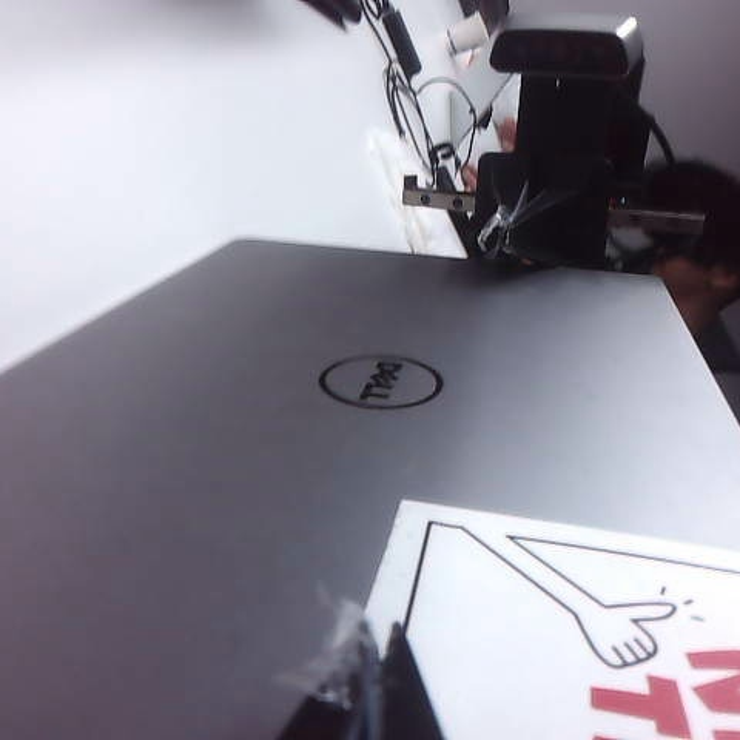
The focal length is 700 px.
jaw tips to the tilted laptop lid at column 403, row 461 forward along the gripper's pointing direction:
7.0 centimetres.
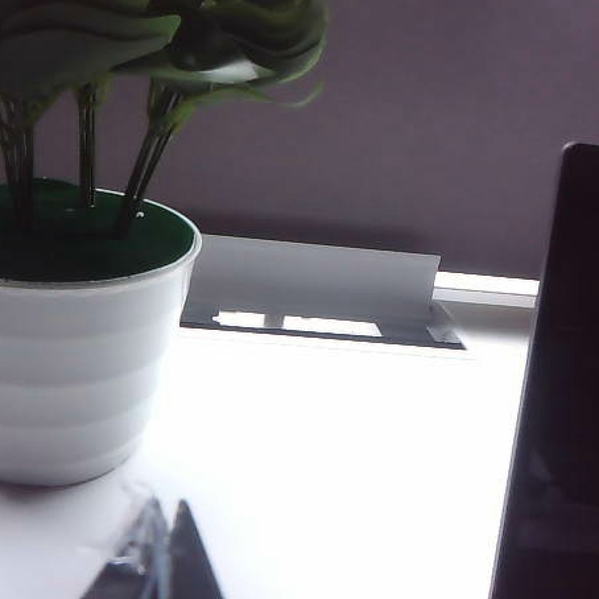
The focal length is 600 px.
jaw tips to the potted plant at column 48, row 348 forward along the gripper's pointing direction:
16.6 centimetres.
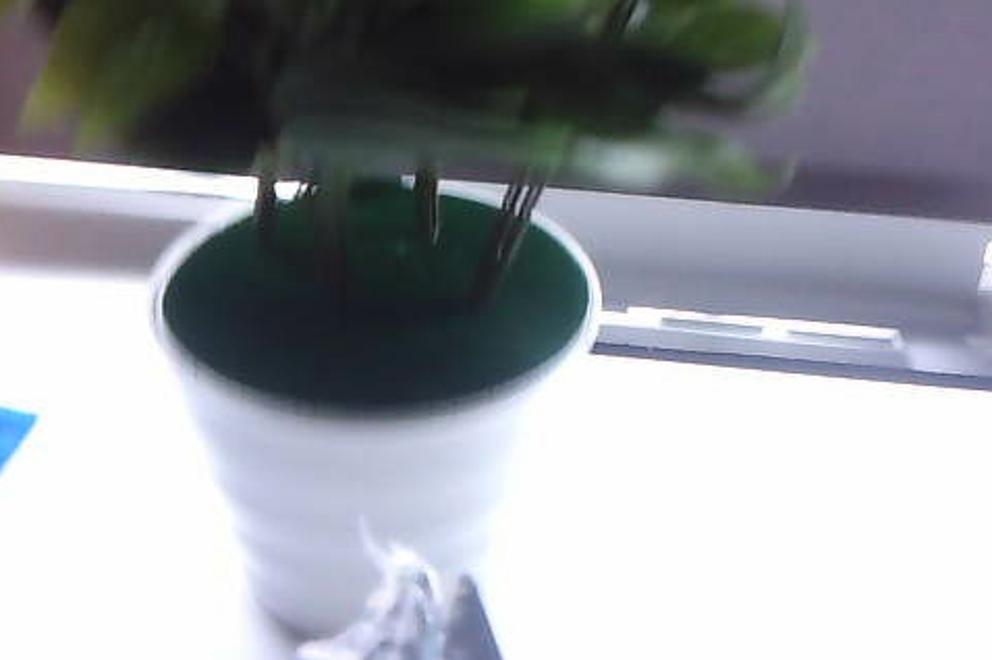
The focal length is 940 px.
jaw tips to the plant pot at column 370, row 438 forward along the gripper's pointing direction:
15.1 centimetres.
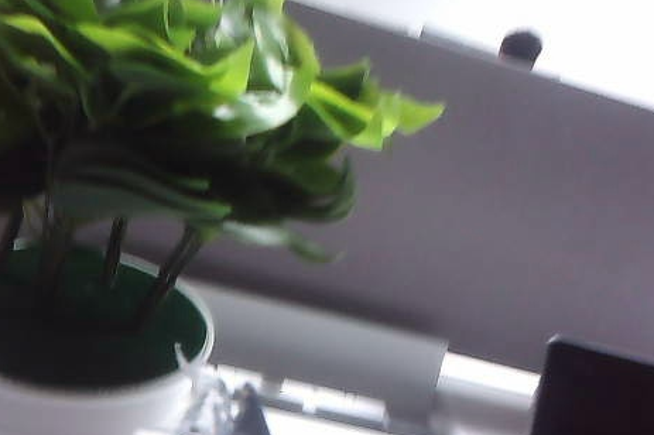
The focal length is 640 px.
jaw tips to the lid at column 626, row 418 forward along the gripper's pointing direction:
12.9 centimetres.
